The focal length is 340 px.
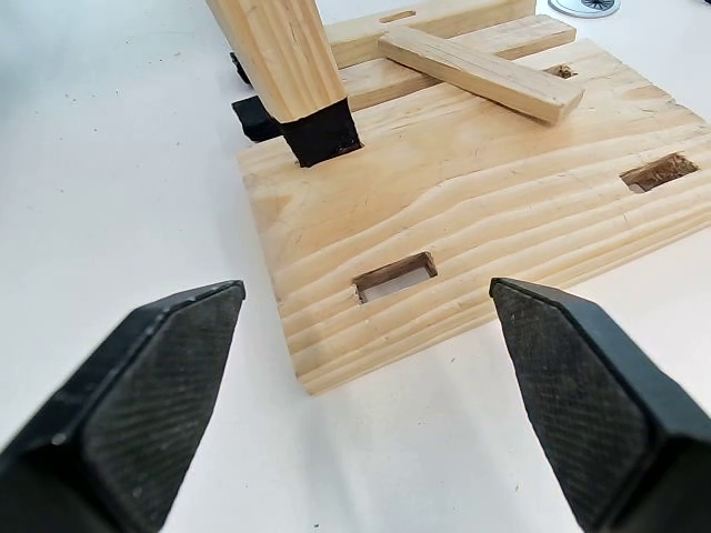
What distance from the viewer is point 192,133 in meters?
0.244

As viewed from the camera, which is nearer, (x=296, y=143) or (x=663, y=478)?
(x=663, y=478)

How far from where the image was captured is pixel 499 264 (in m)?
0.143

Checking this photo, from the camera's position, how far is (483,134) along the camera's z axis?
7.05 inches

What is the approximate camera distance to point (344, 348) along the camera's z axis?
0.132 metres

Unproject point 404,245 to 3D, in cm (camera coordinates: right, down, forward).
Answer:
(1.8, -1.3, 15.1)

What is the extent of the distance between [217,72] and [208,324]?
28.0cm

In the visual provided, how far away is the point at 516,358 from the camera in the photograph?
0.291ft

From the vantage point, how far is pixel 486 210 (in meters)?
0.155

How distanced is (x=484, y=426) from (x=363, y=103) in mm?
199

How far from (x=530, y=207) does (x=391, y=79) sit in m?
0.133

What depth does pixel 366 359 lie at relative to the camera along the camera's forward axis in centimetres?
13.3

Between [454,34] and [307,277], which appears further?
[454,34]

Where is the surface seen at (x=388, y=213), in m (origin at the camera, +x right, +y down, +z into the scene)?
(0.011, -0.029, 0.160)

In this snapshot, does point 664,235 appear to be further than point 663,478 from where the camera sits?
Yes

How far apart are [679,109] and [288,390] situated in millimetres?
249

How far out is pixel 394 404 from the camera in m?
0.141

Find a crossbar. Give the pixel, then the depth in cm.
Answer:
(483,74), 19.2 cm
